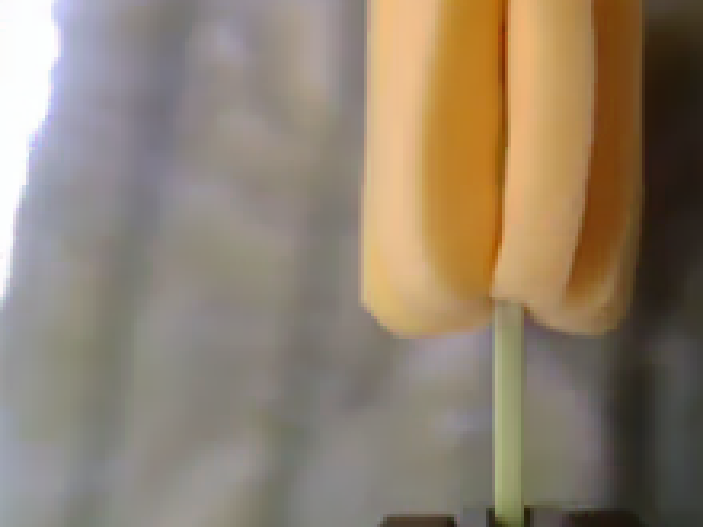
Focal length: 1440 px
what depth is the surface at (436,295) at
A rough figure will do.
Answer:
19 centimeters.
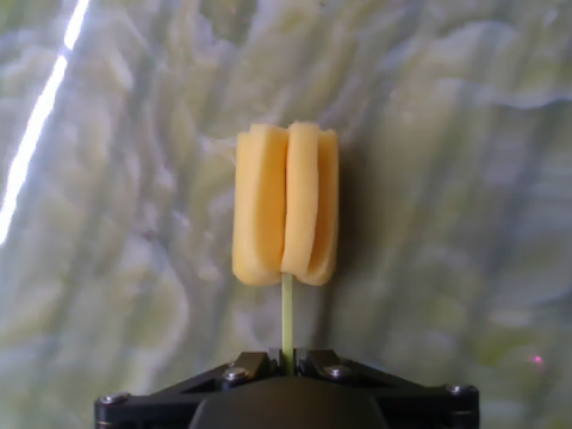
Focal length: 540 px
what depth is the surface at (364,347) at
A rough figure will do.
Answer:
27 centimeters.
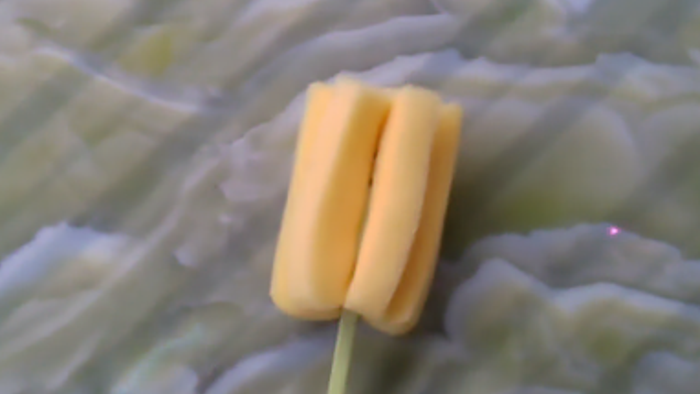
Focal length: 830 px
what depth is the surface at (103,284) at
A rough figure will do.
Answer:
27 centimeters.
